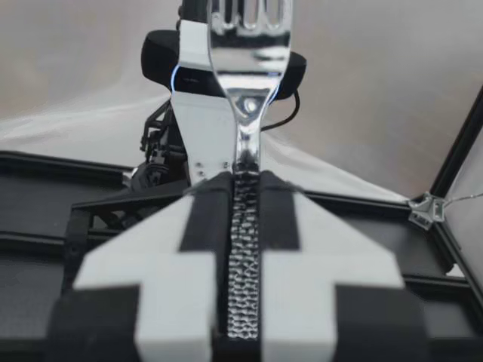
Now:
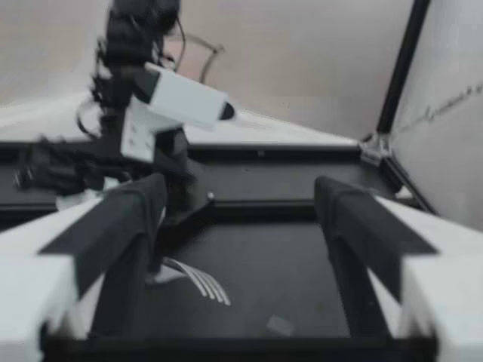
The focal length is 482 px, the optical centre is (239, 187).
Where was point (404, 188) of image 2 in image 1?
[456, 266]
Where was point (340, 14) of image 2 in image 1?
[411, 65]
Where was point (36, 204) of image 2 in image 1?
[60, 238]
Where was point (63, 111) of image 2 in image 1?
[100, 125]
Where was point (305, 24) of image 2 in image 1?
[369, 69]
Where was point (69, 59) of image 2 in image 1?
[114, 74]
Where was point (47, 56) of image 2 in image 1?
[92, 69]
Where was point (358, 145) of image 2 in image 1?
[407, 204]
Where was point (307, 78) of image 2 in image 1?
[362, 124]
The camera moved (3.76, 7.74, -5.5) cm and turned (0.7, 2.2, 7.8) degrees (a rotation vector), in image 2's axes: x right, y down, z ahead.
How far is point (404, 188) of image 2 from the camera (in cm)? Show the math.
In image 1: (456, 266)
Lens distortion: small
Without the rotation = (456, 266) rotated by (-0.7, -2.2, -7.8) degrees = (443, 242)
Disparity in y = 242 - 188 = 54 px
Pixels from centre = 242 - 187 = 55 px
Depth = (focal length * move down - pixels from centre * move ahead) / disparity = (482 * 7.74 - 55 * (-5.5)) / 54 = (3730.68 - (-302.5)) / 54 = 4033.18 / 54 = 74.7 cm
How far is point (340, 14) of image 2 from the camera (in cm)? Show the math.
In image 1: (411, 65)
Lens distortion: small
Without the rotation = (411, 65) rotated by (-0.7, -2.2, -7.8) degrees = (373, 52)
Disparity in y = 52 - 14 = 38 px
Pixels from centre = 52 - 187 = -135 px
Depth = (focal length * move down - pixels from centre * move ahead) / disparity = (482 * 7.74 - (-135) * (-5.5)) / 38 = (3730.68 - 742.5) / 38 = 2988.18 / 38 = 78.6 cm
